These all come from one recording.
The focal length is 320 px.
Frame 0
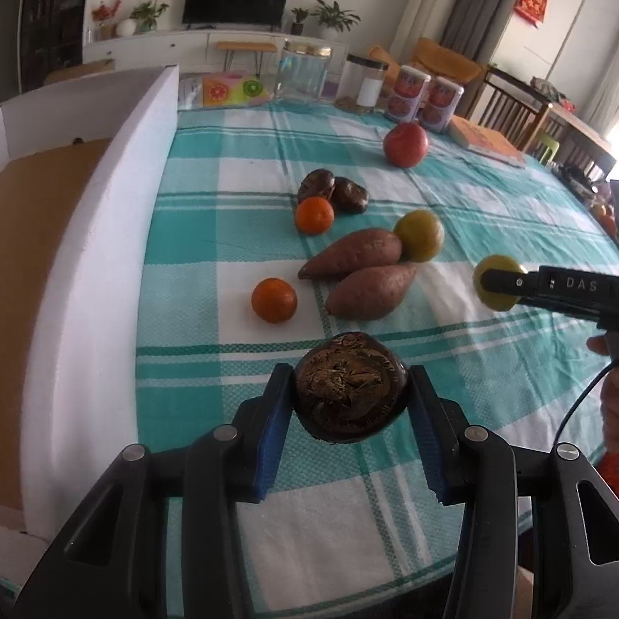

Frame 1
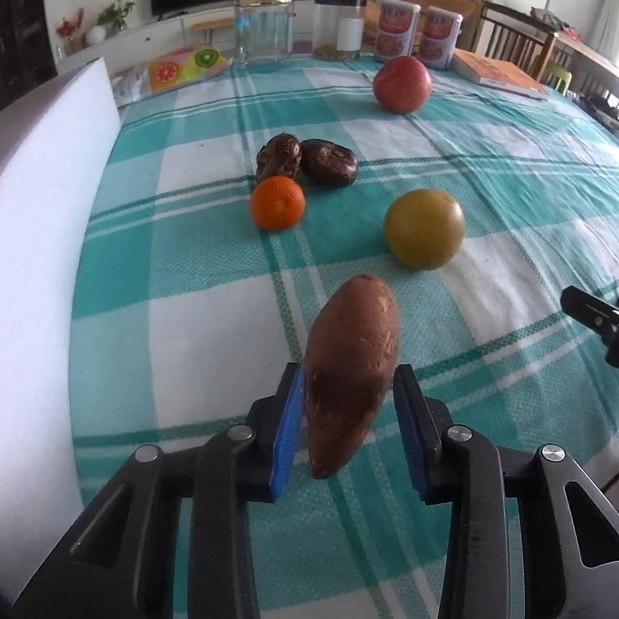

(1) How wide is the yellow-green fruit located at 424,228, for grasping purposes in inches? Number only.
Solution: 1.9
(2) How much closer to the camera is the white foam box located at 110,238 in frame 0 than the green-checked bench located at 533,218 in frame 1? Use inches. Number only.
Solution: 4.3
